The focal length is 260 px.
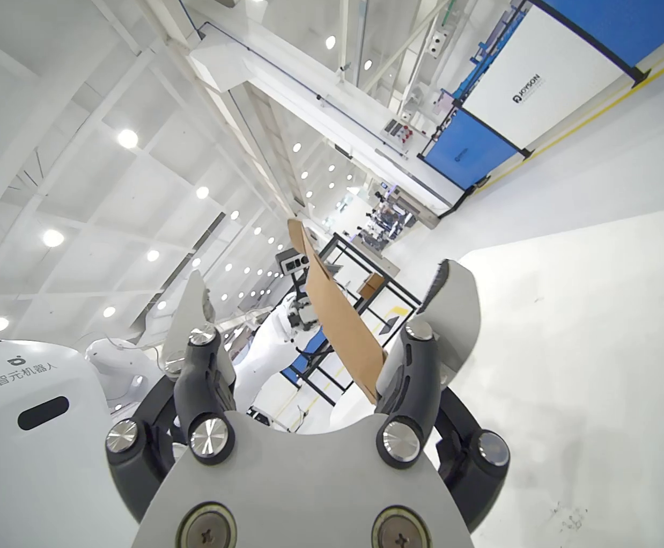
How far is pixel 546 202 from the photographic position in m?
1.672

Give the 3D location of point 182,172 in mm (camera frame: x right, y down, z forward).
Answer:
(-2121, -1440, 3421)

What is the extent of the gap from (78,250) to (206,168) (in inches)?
77.31

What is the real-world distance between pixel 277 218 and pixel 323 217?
122.2 centimetres

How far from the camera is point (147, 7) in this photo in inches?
78.67

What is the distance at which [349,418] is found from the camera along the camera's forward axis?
0.605 metres

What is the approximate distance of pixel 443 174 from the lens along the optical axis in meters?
3.388

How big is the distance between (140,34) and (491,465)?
12.505ft

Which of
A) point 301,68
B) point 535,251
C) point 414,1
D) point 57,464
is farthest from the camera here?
point 414,1

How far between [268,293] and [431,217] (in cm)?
356.6

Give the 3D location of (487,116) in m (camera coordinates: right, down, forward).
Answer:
(1.544, -1.564, 2.431)

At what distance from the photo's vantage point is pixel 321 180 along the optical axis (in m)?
4.747

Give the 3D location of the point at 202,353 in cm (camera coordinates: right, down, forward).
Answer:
(-4.4, 2.6, 8.5)

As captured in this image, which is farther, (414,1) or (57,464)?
(414,1)

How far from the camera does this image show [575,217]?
1327 mm

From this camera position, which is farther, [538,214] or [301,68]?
[301,68]

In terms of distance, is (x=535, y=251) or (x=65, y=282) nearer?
(x=535, y=251)

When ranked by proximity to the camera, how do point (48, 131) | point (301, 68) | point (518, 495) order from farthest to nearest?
point (301, 68), point (48, 131), point (518, 495)

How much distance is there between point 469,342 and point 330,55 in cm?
523.0

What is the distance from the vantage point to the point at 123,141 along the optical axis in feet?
8.611

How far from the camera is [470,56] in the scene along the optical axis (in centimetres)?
377.6

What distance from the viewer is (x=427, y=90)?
4409mm

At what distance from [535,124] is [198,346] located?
319.4 cm
